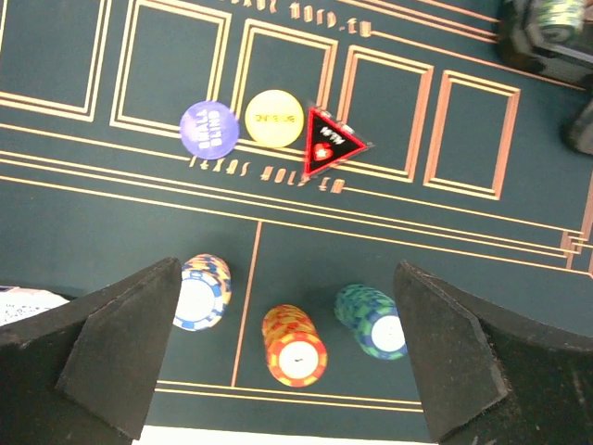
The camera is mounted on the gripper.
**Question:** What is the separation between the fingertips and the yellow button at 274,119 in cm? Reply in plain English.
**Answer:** That's about 19.1 cm.

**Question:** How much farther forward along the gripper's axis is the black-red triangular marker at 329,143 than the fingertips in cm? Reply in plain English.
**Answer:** 17.1 cm in the pointing direction.

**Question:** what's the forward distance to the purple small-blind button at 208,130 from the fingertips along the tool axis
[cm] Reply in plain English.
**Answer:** Close to 16.9 cm.

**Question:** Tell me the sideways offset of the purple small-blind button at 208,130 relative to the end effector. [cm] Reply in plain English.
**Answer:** It's 6.8 cm left.

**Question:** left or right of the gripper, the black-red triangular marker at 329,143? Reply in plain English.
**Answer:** Right, as far as I can tell.

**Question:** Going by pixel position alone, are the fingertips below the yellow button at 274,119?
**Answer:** Yes.

